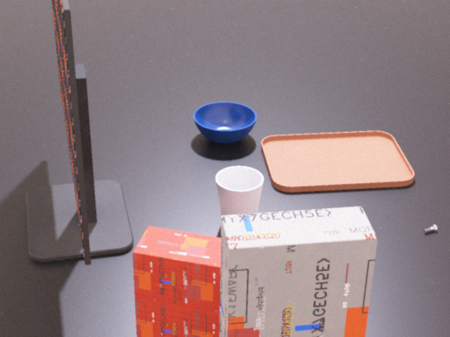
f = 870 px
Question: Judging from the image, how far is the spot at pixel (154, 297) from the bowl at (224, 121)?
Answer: approximately 0.75 meters

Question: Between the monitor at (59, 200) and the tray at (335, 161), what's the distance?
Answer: approximately 0.53 meters

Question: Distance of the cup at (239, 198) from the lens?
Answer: approximately 1.42 meters

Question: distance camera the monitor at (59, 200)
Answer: approximately 1.53 meters

